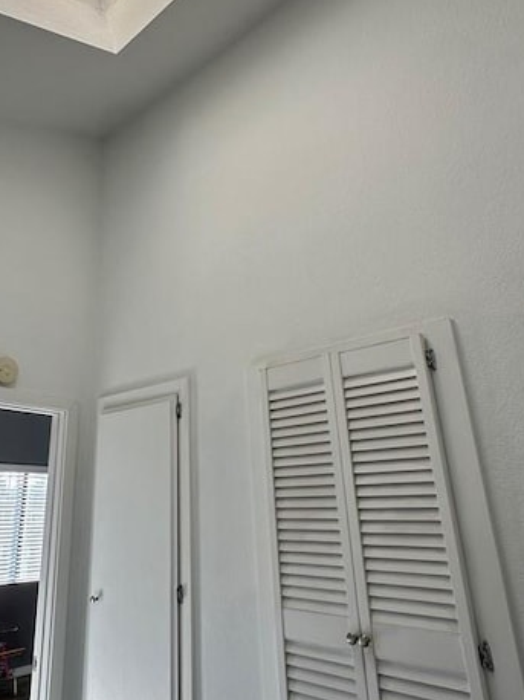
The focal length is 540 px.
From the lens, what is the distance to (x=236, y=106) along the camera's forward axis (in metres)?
2.23

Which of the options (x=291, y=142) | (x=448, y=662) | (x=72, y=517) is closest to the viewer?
(x=448, y=662)

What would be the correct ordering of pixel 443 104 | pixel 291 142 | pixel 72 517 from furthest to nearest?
pixel 72 517 > pixel 291 142 > pixel 443 104

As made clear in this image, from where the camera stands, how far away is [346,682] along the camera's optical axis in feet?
5.09

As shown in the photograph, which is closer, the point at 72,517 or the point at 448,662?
the point at 448,662

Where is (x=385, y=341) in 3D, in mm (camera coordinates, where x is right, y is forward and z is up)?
(336, 1629, 30)

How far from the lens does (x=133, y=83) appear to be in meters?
2.45

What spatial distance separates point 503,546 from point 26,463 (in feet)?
15.6

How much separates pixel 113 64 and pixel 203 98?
0.43 metres

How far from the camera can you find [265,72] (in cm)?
215

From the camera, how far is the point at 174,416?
2.14 meters

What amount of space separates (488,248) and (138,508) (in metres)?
1.55

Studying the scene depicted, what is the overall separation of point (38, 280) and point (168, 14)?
132cm

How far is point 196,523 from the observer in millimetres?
2015

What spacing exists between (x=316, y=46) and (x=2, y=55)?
1295 millimetres

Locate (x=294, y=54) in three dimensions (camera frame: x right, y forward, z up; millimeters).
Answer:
(110, 2068, 1139)

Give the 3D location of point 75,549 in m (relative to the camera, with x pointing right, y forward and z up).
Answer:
(-0.85, 2.40, -0.89)

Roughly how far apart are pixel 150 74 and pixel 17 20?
0.64 m

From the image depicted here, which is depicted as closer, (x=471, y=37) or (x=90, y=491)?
(x=471, y=37)

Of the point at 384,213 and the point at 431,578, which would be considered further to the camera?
the point at 384,213

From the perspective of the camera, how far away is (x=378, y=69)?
1.82 m

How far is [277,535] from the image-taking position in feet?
5.76

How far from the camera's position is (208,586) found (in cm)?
193
